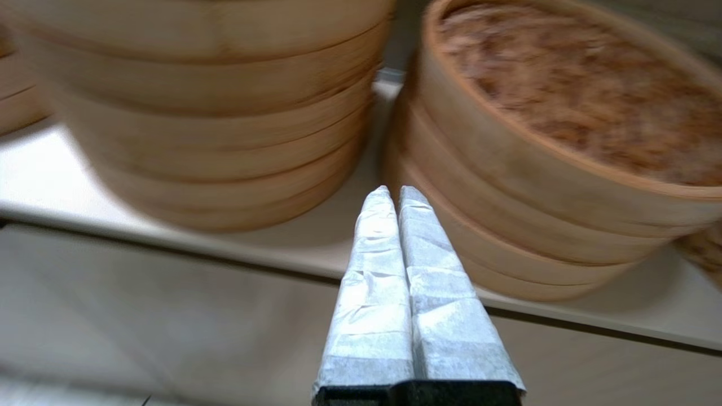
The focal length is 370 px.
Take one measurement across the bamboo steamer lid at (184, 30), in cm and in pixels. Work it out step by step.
Real size ≈ 17.2 cm
Opposite edges: (26, 30), (366, 30)
Apparent size = 366 - 26 = 340 px
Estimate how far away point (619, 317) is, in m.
0.338
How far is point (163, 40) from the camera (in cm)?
16.5
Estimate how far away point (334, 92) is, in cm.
23.9
